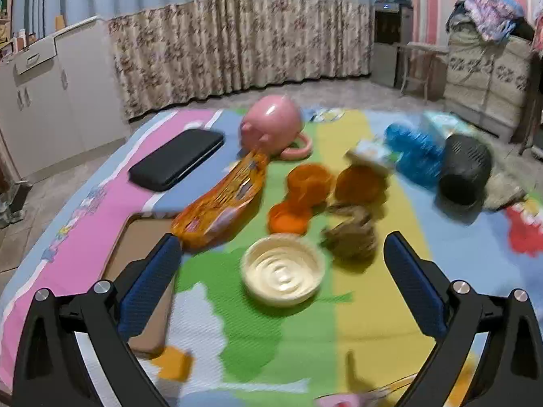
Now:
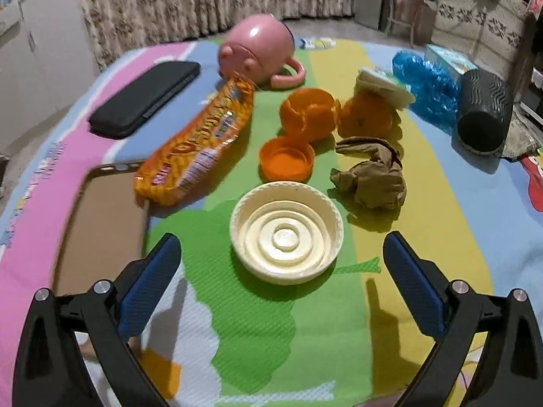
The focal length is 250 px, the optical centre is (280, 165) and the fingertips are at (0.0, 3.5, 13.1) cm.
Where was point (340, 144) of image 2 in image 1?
[331, 208]
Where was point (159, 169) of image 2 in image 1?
[191, 220]
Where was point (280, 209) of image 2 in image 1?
[279, 254]
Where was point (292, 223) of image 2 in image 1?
[288, 264]
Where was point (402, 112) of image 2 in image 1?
[390, 178]
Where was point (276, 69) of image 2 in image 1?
[287, 143]
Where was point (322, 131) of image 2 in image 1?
[317, 199]
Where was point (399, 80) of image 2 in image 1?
[392, 149]
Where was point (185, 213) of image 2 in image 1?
[209, 253]
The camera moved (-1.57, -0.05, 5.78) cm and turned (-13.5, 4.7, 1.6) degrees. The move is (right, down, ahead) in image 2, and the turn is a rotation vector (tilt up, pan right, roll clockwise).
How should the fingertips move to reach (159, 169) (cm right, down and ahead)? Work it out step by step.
Same point in image 1: (191, 220)
Lens distortion: too large to triangulate
Estimated depth ~ 16.2 cm
Right of the camera ~ -8.6 cm
Down from the camera ~ 0.3 cm
From the fingertips = (right, down, depth) - fingertips = (-8.6, 0.3, 16.2) - (0.0, 3.5, 13.1) = (-8.6, -3.2, 3.1) cm
Between the fingers? no
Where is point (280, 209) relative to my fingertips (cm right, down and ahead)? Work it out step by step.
Same point in image 1: (279, 254)
Lens distortion: small
Corrected for the turn = (279, 254) rotated by (13.5, -4.7, -1.6) degrees = (261, 192)
Parallax in x = 261 - 280 = -19 px
Pixels from centre = 261 - 280 = -19 px
Depth = (focal length * move right - pixels from centre * move ahead) / parallax = (250 * (-1.57) - (-19) * 5.78) / (-19) = (-392.5 - (-109.82)) / (-19) = -282.68 / (-19) = 14.9 cm
Right of the camera = (x - centre x) * depth / focal length = (280 - 280) * 14.9 / 250 = 0.0 cm
Down from the camera = (y - centre y) * depth / focal length = (209 - 165) * 14.9 / 250 = 2.6 cm
From the fingertips = (right, down, depth) - fingertips = (0.0, 2.6, 14.9) - (0.0, 3.5, 13.1) = (0.0, -0.9, 1.8) cm
Between the fingers? no
